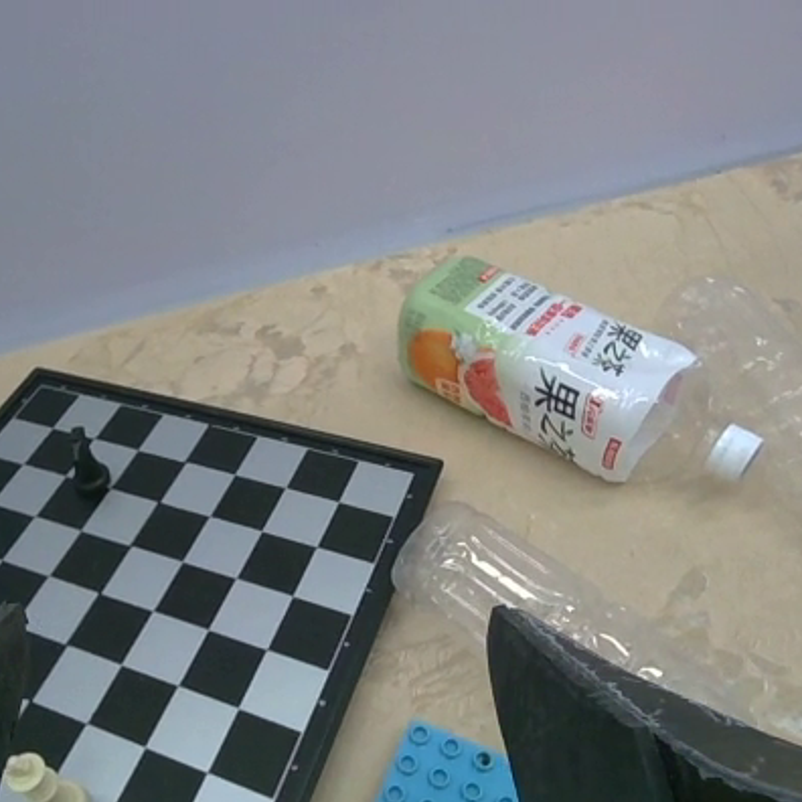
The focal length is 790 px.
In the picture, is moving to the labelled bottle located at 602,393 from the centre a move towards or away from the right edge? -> towards
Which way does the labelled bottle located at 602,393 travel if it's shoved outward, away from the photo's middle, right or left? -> right
